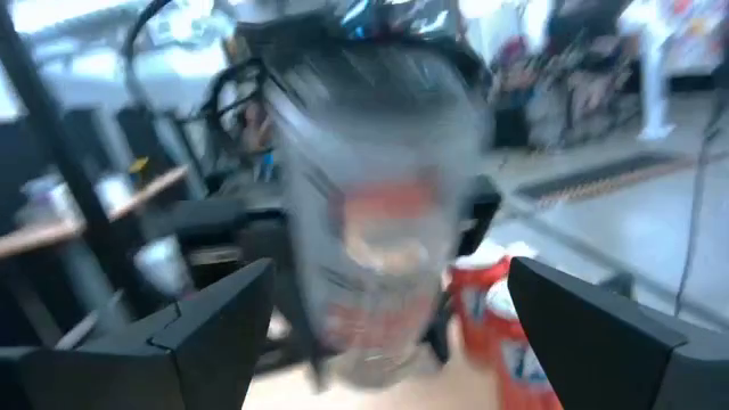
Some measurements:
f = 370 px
Is the orange can at (476, 271) right of the gripper or left of it?

right

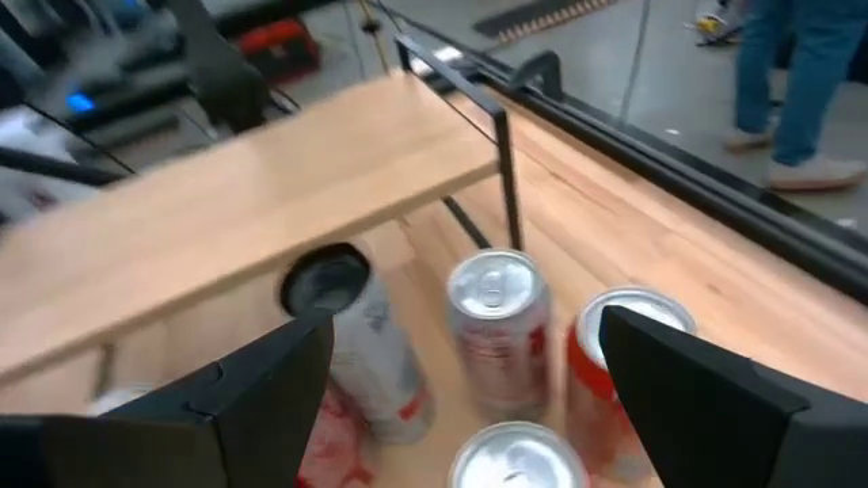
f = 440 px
Is the silver can at (517, 456) right of the gripper or left of it?

right

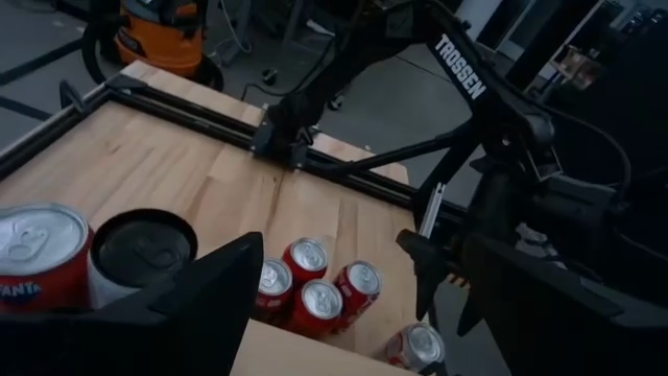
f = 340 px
Is the silver canned beverage at (413, 353) right of the gripper or left of it?

right

